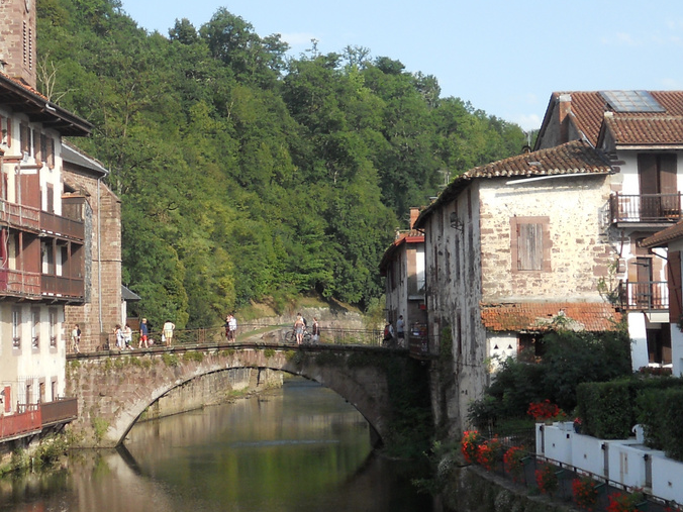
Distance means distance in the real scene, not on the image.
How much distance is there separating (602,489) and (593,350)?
11.7 meters

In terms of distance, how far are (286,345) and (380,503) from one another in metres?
13.6

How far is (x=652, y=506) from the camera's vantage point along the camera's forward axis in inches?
821

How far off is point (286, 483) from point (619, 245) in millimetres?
13404

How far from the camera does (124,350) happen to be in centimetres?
4833

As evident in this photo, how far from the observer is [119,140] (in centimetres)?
7261

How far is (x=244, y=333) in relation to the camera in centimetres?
6388

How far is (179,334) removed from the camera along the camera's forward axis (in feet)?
201

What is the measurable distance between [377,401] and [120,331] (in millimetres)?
13479

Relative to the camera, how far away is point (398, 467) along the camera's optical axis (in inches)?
1690

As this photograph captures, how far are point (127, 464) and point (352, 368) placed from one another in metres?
9.45

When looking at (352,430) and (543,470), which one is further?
(352,430)

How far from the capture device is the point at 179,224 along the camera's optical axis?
75.2 meters

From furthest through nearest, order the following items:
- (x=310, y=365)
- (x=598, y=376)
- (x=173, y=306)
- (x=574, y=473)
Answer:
(x=173, y=306), (x=310, y=365), (x=598, y=376), (x=574, y=473)

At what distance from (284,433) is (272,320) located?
21691mm

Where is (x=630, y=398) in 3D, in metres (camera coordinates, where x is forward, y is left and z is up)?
(24.44, -5.95, -2.94)

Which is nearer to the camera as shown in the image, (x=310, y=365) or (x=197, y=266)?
(x=310, y=365)

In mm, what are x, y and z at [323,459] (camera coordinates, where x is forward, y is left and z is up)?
(46006, 696, -7998)

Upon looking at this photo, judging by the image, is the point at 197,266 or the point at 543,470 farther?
the point at 197,266

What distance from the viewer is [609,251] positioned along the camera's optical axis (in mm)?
37001

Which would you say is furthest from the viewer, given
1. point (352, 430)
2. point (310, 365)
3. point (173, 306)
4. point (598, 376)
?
point (173, 306)

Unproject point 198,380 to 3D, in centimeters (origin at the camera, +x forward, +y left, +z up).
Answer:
(6831, 833, -725)

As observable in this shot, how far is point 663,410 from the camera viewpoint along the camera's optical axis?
21.1 meters
